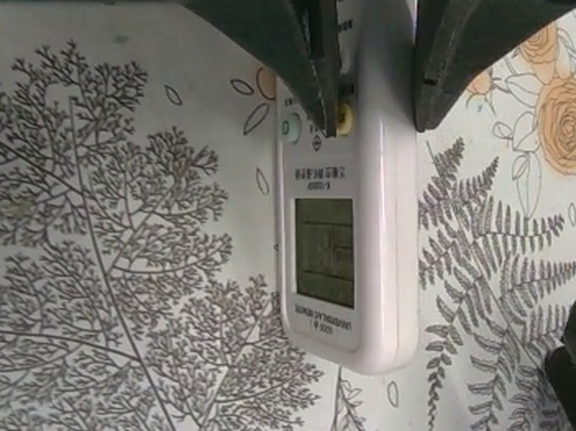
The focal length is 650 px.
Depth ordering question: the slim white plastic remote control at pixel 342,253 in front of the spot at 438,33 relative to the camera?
no

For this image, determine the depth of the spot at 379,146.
5.4 in

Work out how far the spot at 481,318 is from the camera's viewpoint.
8.8 in

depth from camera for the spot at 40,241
6.0 in

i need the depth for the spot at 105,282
6.2 in

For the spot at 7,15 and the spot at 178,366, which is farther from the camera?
the spot at 178,366

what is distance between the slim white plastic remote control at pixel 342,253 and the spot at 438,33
2.8 in

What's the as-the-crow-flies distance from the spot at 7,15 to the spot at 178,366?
3.6 in

